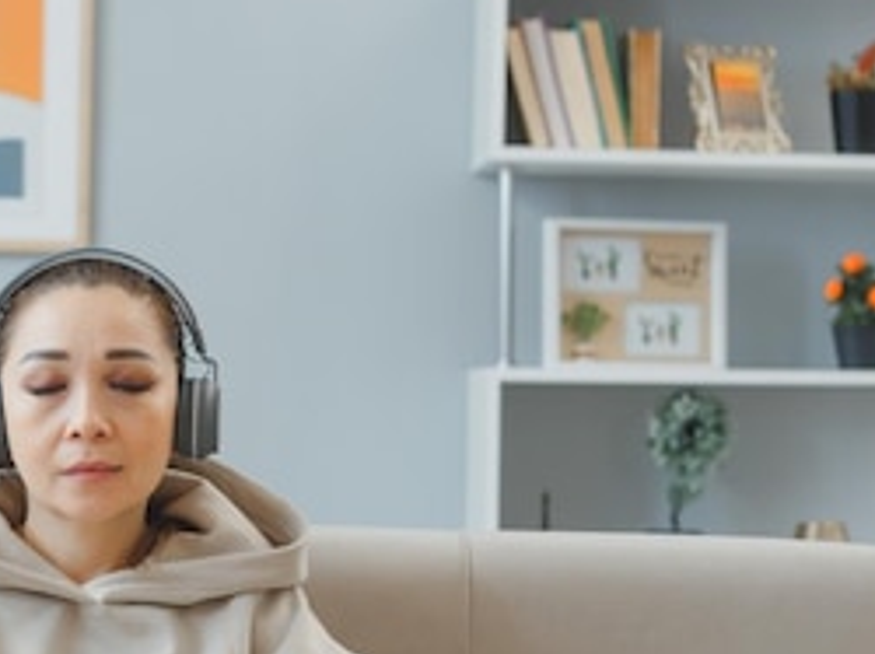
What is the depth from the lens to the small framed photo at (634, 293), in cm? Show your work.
Opposite edges: (542, 293), (726, 293)
Physical span across the view ≈ 28.6 cm
Apparent span = 726 - 542 = 184 px
Focal length ≈ 2680 px
Distance = focal length × physical span / apparent span = 2680 × 28.6 / 184 = 416.6 cm
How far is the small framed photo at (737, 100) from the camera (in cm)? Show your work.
Opposite edges: (737, 46), (737, 153)
Physical span across the view ≈ 16.4 cm
Apparent span = 153 - 46 = 107 px
Distance = focal length × physical span / apparent span = 2680 × 16.4 / 107 = 410.8 cm
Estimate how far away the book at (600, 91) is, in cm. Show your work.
Opposite edges: (588, 18), (620, 149)
Physical span across the view ≈ 20.4 cm
Apparent span = √((620 - 588)² + (149 - 18)²) = 135 px
Distance = focal length × physical span / apparent span = 2680 × 20.4 / 135 = 405.0 cm
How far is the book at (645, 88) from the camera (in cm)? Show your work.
Opposite edges: (644, 28), (643, 149)
Physical span across the view ≈ 18.3 cm
Apparent span = √((644 - 643)² + (149 - 28)²) = 121 px
Distance = focal length × physical span / apparent span = 2680 × 18.3 / 121 = 405.3 cm
